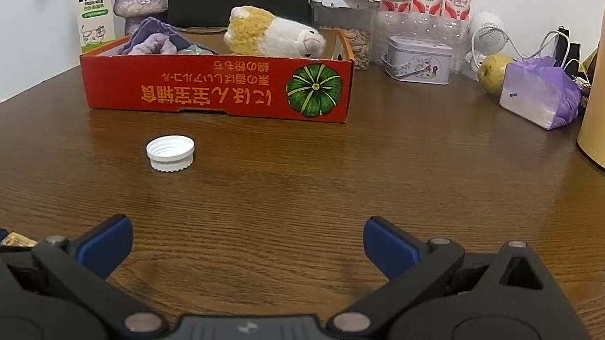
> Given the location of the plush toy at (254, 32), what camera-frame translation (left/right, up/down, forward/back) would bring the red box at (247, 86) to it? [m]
right 0.009m / up 0.065m / forward 0.013m
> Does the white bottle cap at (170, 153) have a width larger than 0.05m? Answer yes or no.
no
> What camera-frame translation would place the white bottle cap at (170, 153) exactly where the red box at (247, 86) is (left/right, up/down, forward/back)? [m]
right 0.063m / up 0.068m / forward 0.090m
